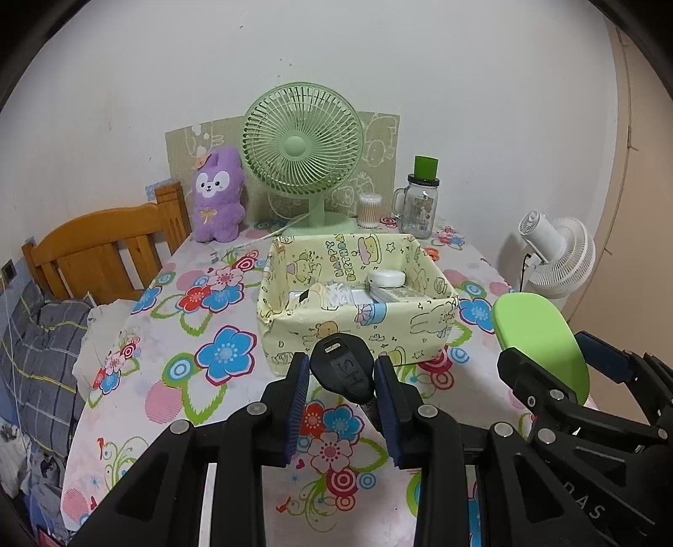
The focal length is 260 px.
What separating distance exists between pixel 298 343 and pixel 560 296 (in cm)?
79.9

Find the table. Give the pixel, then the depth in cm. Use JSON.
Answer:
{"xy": [126, 337], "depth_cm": 30.6}

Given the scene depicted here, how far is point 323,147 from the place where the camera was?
366mm

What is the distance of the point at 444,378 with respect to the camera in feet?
0.910

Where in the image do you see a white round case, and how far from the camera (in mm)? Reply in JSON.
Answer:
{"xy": [387, 279], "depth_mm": 333}

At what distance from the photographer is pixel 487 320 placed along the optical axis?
35.5 cm

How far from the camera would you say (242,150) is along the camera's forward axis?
0.390 meters

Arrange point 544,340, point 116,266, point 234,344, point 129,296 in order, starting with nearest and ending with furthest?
point 544,340, point 234,344, point 116,266, point 129,296

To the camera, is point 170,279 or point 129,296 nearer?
point 170,279

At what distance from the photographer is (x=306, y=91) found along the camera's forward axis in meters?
0.316

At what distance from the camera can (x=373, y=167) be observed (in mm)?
602

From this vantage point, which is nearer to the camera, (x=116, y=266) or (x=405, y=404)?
(x=405, y=404)

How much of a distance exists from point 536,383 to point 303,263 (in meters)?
0.314

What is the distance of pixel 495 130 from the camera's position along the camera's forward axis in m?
0.539

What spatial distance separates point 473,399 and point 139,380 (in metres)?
0.415

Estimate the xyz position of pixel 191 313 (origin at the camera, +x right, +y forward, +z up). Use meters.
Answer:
(-0.232, 0.359, -0.030)

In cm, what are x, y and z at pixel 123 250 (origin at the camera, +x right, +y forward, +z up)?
(-69.4, 60.8, 14.3)

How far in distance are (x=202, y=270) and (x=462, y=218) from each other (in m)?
0.723

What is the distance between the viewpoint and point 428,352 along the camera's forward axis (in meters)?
0.278
